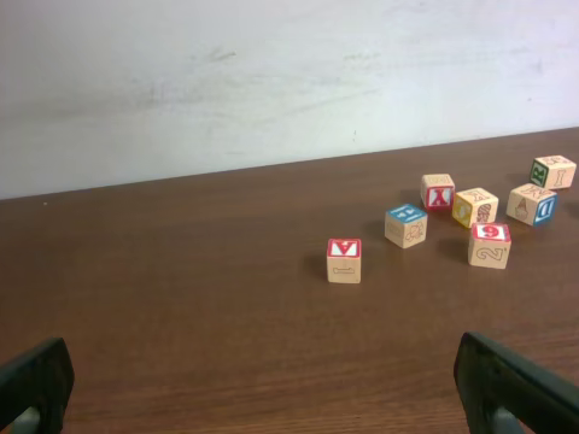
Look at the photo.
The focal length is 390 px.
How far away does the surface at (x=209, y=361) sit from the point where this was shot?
30.6 cm
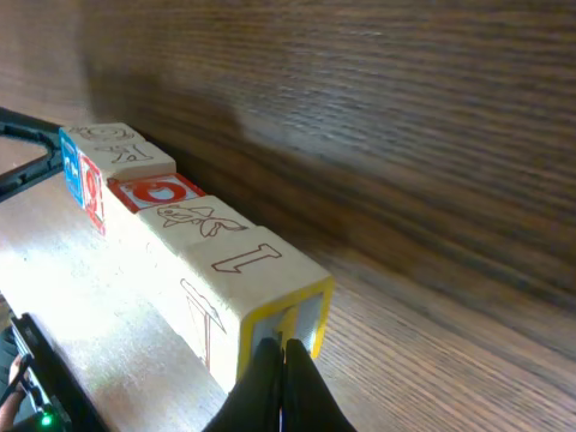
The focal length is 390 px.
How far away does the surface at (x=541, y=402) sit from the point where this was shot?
9.0 cm
